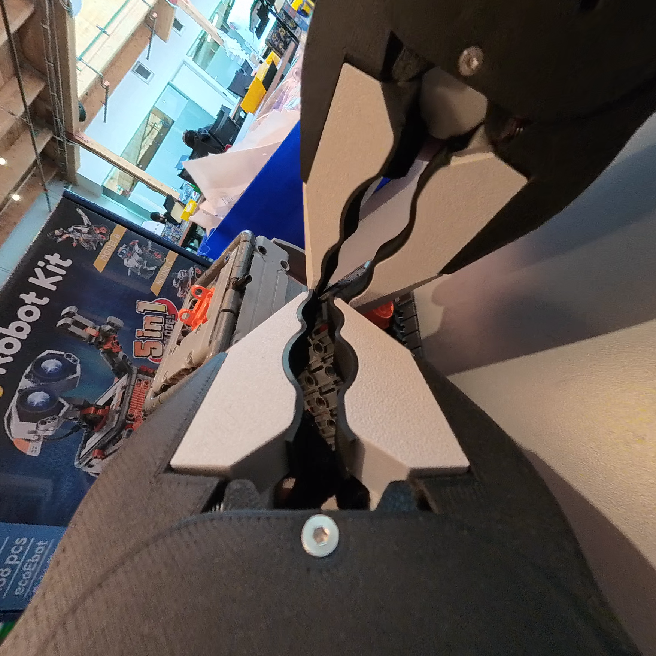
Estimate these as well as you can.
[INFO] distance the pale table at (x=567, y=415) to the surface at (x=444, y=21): 14 cm
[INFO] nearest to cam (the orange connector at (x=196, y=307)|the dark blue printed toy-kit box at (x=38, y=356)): the orange connector
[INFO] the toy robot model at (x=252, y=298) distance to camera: 15 cm
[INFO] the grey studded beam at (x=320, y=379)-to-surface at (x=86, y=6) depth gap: 436 cm
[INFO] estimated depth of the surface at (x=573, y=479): 11 cm
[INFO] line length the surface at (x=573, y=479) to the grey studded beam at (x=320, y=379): 11 cm
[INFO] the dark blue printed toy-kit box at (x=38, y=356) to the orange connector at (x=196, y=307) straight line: 17 cm
